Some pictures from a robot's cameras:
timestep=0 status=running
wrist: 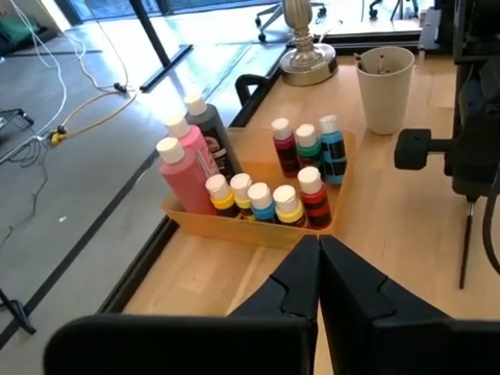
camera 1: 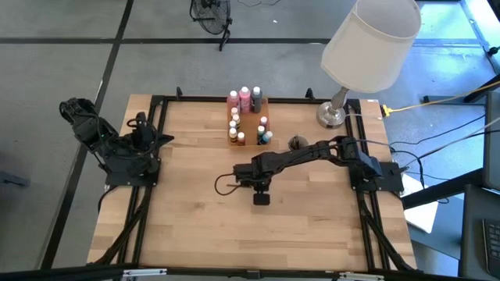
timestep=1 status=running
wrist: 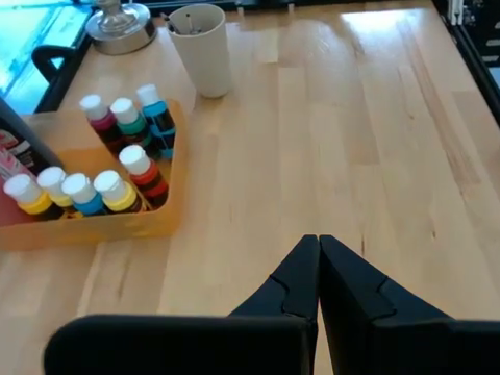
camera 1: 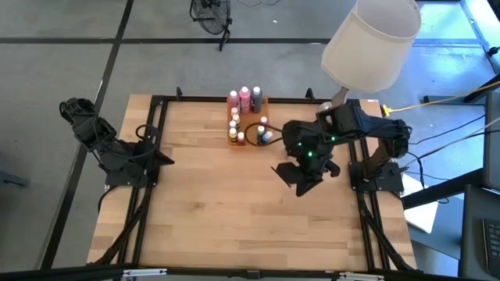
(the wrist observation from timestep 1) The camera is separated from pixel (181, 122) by 0.48 m.
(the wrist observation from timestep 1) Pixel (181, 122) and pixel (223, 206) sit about 0.13 m from each other.
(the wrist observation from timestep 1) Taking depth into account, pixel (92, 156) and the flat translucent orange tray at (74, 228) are 0.17 m apart.
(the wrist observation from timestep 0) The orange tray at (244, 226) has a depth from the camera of 0.44 m.
